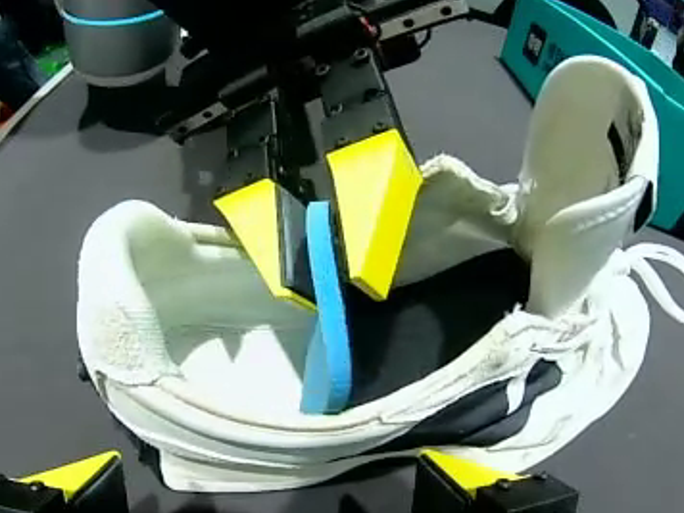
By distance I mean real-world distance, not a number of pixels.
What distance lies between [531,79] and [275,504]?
1.880ft

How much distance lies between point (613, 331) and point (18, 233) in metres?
0.384

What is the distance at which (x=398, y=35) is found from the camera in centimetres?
13.4

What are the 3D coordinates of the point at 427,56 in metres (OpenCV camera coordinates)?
(0.129, -0.282, 0.520)

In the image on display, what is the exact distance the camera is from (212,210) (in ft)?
0.872

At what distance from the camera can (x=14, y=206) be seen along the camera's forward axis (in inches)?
9.92

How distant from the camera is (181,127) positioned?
156 millimetres

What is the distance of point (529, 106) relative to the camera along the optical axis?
0.471m

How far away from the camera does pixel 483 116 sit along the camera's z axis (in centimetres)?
41.9

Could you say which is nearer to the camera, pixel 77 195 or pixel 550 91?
pixel 550 91

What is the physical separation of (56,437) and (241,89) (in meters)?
0.185

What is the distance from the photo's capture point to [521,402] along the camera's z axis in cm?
13.9

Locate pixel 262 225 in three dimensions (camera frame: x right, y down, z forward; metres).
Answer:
(-0.022, -0.009, 0.111)

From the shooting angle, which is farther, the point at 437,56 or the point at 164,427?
the point at 437,56

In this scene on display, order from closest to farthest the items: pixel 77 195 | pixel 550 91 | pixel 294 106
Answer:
1. pixel 550 91
2. pixel 294 106
3. pixel 77 195

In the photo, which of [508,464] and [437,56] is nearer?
[508,464]

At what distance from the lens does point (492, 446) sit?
15.5cm

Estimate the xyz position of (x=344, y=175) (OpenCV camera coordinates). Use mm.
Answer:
(1, -21, 104)

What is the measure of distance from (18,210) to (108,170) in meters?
0.084

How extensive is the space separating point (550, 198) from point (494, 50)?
63.3cm

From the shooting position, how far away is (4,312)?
191mm

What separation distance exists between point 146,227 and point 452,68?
0.524 meters

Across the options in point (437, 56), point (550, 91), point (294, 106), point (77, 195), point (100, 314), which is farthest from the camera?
point (437, 56)
